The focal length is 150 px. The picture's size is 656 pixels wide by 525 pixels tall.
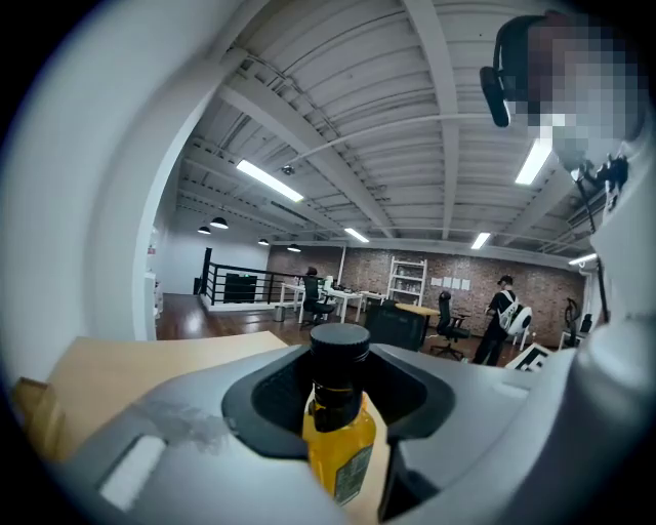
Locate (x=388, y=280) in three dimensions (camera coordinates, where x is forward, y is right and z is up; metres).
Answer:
(4.757, 1.824, -0.472)

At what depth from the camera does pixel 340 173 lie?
214.3cm

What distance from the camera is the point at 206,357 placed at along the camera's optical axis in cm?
45.9

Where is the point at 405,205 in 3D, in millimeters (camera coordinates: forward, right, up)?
(3117, 1629, 1332)

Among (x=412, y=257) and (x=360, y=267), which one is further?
(x=360, y=267)

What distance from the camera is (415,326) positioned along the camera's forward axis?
105.8 cm

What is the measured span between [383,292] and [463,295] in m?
2.421

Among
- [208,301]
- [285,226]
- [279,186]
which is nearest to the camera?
[279,186]

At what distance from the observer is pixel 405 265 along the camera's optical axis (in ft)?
14.618

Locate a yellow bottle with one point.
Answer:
(339, 438)

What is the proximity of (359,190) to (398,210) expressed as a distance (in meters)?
1.395

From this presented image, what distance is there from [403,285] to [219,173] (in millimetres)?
5281

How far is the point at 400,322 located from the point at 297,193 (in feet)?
7.498

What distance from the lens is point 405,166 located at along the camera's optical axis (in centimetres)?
199.1

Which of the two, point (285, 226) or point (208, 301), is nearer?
point (208, 301)

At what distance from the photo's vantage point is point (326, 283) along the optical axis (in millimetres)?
3984

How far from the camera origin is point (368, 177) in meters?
2.494

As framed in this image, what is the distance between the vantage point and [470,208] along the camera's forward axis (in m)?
2.454
